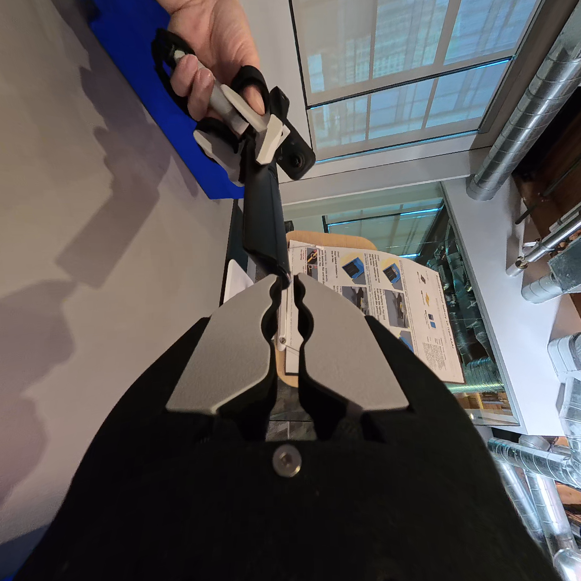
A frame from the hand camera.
Is the camera closer to point (291, 113) than to point (166, 231)?
Answer: no
Could you check which is nearer to the camera, point (413, 11) or point (73, 153)? Reply in plain English.
Answer: Looking at point (413, 11) and point (73, 153), what sits nearer the lens is point (73, 153).
Report the depth value at point (70, 195). Reply in plain English.
Answer: By my estimate, point (70, 195) is 23.9 centimeters from the camera.
How far do you reckon point (413, 11) is from point (572, 223)? Reply in plain English.
Answer: A straight line from point (413, 11) to point (572, 223) would be 219.5 centimeters long.
